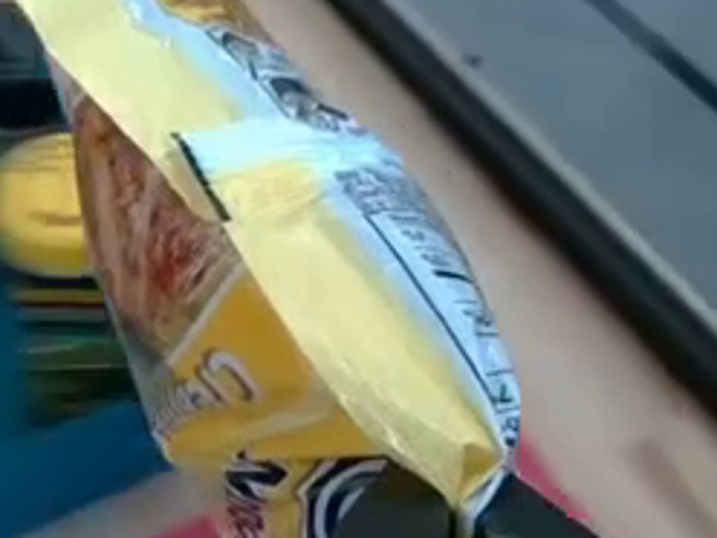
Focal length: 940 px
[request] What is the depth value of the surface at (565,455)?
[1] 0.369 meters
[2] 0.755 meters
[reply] 1
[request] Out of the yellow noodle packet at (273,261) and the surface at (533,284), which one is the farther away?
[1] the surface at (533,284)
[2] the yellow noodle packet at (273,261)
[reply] 1
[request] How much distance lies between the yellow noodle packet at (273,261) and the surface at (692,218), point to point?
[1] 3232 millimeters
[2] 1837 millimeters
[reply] 2
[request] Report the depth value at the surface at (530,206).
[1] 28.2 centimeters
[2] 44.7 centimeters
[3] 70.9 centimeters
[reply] 2
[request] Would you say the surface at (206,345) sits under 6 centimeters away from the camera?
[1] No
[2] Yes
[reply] 1
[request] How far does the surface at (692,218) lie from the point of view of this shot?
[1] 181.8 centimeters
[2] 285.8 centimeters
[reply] 1
